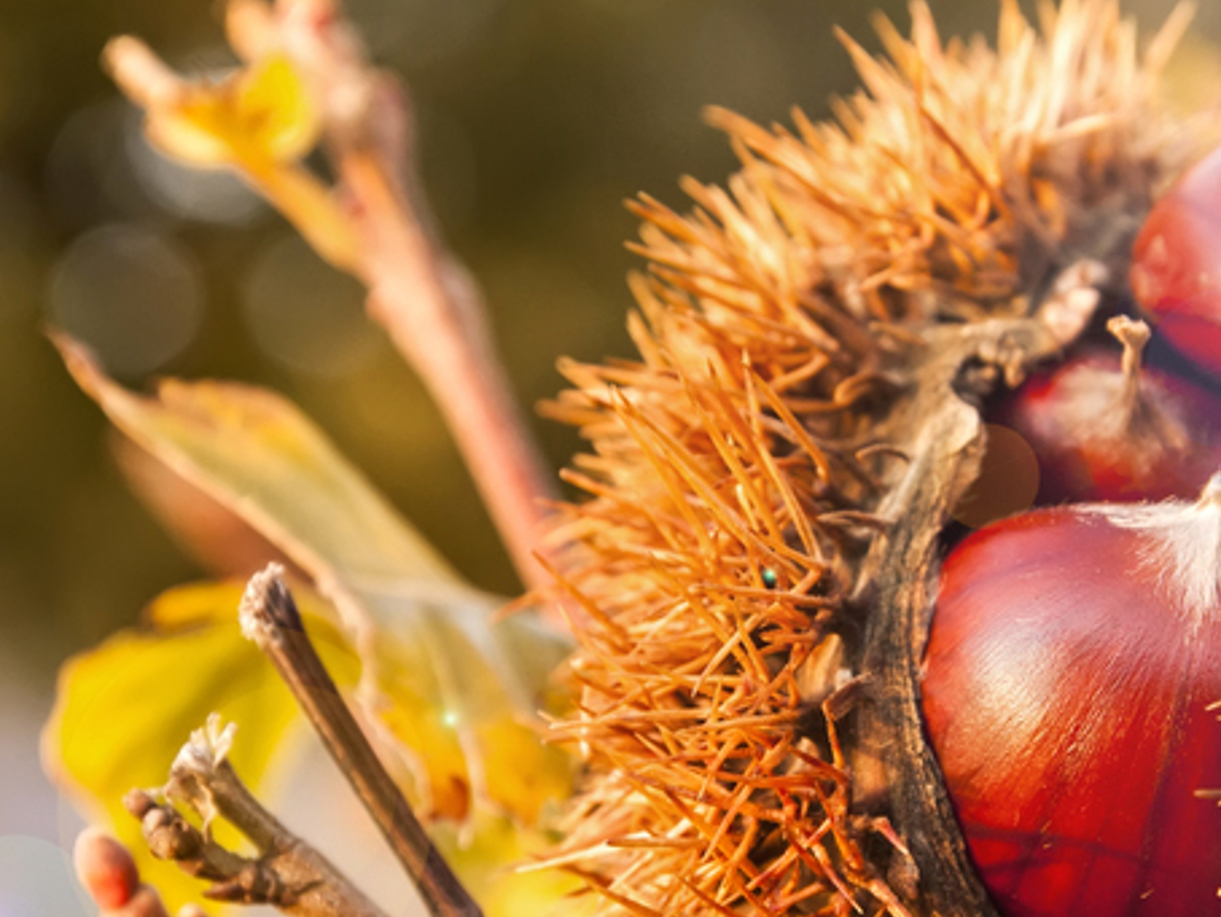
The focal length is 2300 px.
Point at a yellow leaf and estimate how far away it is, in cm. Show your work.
Location: (372, 595)
Opposite edges: (76, 348), (555, 800)
Size in pixels = sqrt((555 - 76)^2 + (800 - 348)^2) = 659 px
Physical size: about 4.2 cm
Depth = focal length * physical size / size in pixels = 2300 * 4.2 / 659 = 14.7 cm
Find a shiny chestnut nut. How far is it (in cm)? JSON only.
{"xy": [1114, 732], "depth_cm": 11.5}
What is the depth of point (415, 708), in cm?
14.0
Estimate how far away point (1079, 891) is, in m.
0.117
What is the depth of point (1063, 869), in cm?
11.7
